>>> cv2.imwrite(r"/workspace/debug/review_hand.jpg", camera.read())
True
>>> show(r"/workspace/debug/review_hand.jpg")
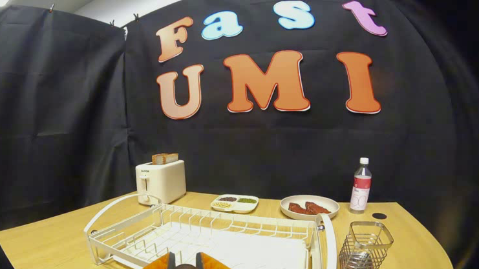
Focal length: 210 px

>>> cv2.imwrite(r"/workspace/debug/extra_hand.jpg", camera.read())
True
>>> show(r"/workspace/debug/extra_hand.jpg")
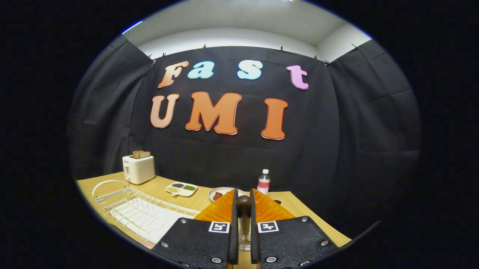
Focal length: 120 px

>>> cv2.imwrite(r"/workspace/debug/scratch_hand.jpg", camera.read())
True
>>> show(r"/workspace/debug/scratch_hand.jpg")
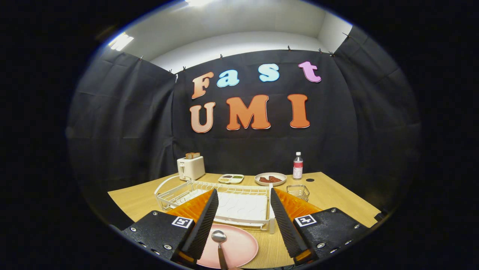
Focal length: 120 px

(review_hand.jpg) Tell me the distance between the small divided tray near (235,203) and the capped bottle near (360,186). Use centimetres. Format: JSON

{"estimate_cm": 43.5}

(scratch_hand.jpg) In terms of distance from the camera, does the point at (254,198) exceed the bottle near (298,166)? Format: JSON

{"estimate": false}

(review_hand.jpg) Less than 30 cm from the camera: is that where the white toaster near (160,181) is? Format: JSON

{"estimate": false}

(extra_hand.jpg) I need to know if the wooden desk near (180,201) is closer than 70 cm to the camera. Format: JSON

{"estimate": true}

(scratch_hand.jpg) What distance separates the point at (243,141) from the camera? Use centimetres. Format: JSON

{"estimate_cm": 95.1}

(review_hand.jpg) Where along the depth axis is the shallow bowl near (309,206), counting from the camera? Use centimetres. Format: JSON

{"estimate_cm": 62.9}

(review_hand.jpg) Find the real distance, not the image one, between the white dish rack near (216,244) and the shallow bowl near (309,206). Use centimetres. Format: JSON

{"estimate_cm": 36.4}

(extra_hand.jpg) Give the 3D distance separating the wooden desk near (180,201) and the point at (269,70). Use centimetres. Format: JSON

{"estimate_cm": 109.6}

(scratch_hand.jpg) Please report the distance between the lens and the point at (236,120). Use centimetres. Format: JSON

{"estimate_cm": 96.5}

